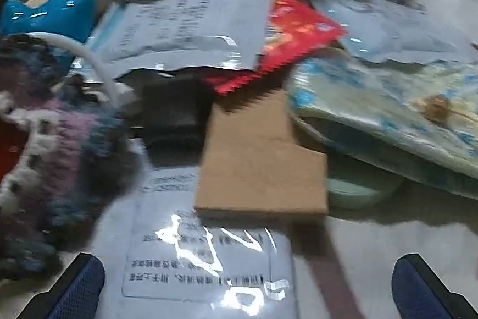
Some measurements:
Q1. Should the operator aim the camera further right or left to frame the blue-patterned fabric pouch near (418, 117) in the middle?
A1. Right.

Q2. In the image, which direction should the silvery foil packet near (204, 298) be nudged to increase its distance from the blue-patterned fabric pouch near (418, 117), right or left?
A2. Left.

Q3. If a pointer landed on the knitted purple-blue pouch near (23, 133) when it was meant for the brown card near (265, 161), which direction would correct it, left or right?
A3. Right.

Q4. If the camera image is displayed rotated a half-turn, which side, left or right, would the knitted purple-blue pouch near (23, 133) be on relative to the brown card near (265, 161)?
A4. Right.

